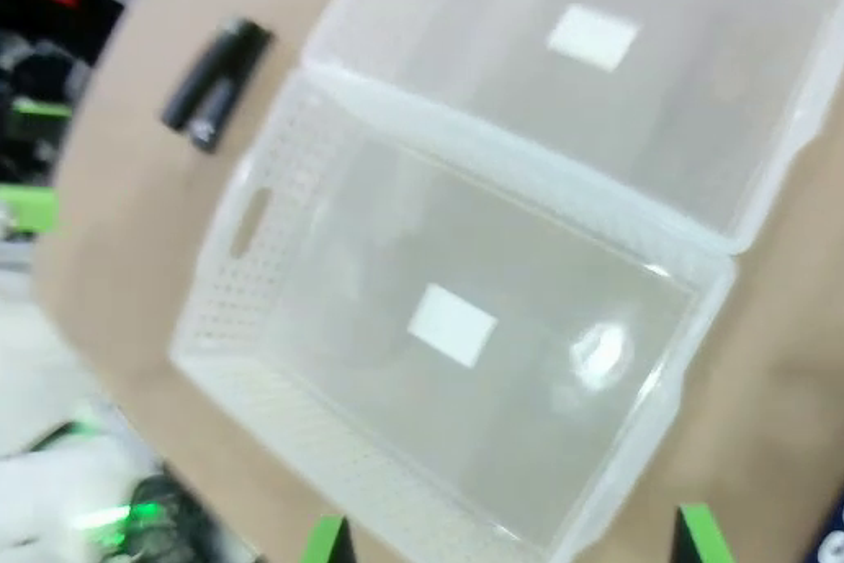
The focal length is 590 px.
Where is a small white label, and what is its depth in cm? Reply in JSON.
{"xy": [447, 323], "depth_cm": 37.2}
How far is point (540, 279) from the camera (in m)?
0.35
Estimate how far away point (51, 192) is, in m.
0.23
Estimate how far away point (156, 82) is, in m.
0.49
